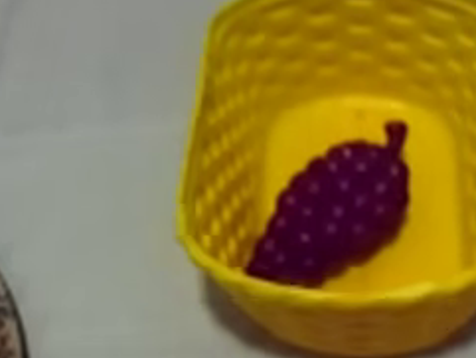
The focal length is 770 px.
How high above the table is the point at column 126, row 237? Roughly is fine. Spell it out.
zero inches
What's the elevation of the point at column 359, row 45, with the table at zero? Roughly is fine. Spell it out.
two inches
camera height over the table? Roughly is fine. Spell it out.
sixteen inches
